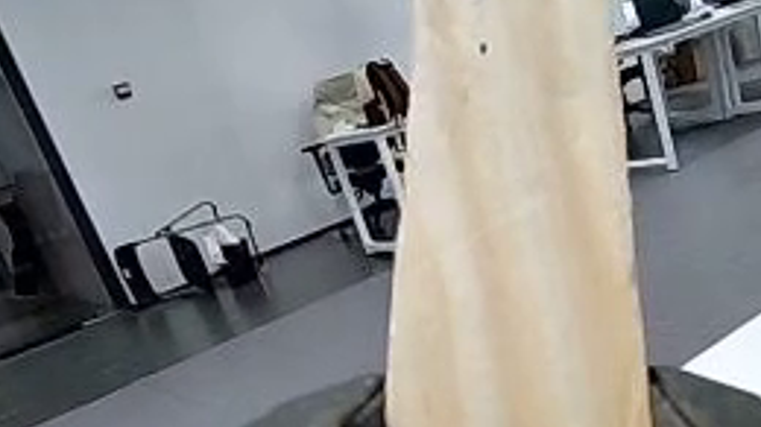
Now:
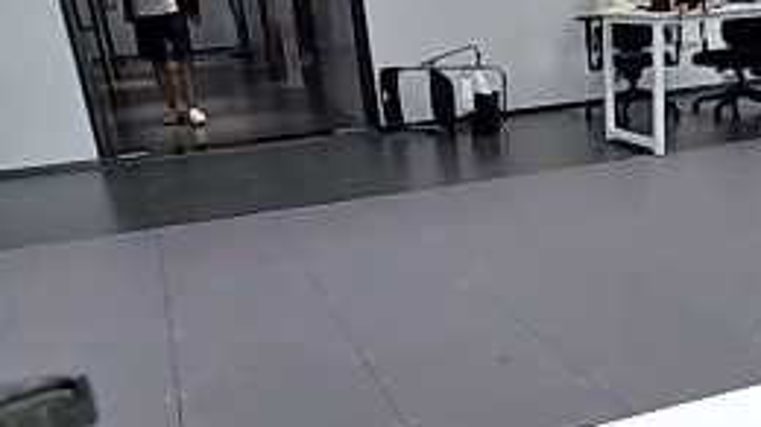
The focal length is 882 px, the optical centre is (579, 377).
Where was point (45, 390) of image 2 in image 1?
on the gripper
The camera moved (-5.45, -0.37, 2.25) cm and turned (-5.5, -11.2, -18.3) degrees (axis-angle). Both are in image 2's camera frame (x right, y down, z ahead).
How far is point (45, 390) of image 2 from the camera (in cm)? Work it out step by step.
Same point in image 1: it moves with the camera, so can't triangulate
Estimated depth: about 8.8 cm
